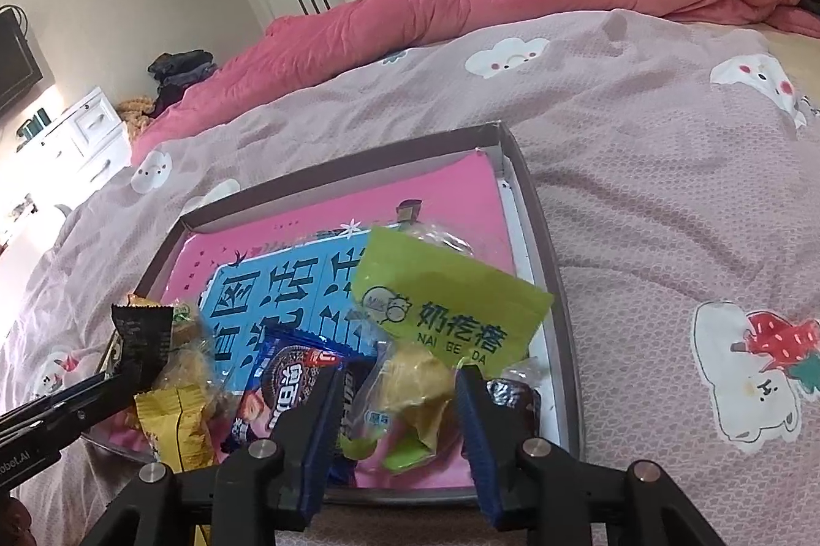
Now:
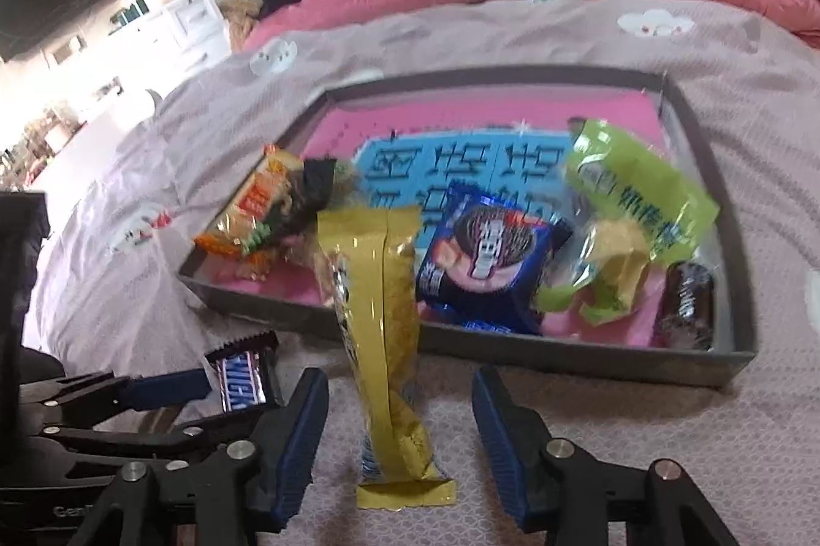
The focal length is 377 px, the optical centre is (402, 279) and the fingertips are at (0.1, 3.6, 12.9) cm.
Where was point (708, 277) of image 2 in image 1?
[521, 392]
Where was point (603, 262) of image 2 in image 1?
[394, 413]
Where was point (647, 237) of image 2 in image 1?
[463, 349]
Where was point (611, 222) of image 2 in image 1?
[405, 358]
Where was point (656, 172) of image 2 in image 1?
[461, 276]
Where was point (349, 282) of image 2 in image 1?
[161, 460]
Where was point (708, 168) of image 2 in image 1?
[540, 238]
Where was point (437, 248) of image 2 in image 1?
[245, 401]
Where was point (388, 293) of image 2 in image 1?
[187, 469]
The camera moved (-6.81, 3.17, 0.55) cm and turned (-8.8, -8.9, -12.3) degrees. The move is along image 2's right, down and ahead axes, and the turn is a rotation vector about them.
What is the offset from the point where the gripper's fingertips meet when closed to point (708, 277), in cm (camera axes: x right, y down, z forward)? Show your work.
Same point in image 1: (521, 392)
Lens distortion: too large to triangulate
Depth ~ 11.1 cm
Right of the camera ~ 11.9 cm
Down from the camera ~ -0.1 cm
From the fingertips = (right, down, depth) - fingertips = (11.9, -0.1, 11.1) - (0.1, 3.6, 12.9) = (11.8, -3.7, -1.8) cm
Would the fingertips close on that exact spot? no
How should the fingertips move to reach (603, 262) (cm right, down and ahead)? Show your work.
Same point in image 1: (394, 413)
Lens distortion: too large to triangulate
Depth ~ 13.1 cm
Right of the camera ~ 7.8 cm
Down from the camera ~ -0.7 cm
From the fingertips = (right, down, depth) - fingertips = (7.8, -0.7, 13.1) - (0.1, 3.6, 12.9) = (7.7, -4.3, 0.2) cm
Would the fingertips close on that exact spot? no
